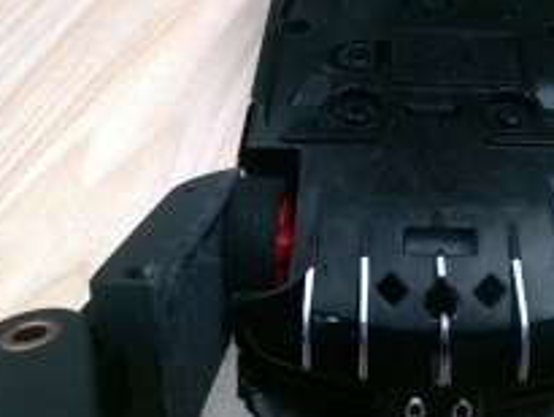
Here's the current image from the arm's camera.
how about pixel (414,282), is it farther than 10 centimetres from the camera No.
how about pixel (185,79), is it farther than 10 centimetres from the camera Yes.
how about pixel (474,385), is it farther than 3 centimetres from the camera Yes.
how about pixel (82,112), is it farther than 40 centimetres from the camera No.
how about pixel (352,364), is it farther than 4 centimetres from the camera Yes.
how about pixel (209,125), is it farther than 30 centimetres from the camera No.
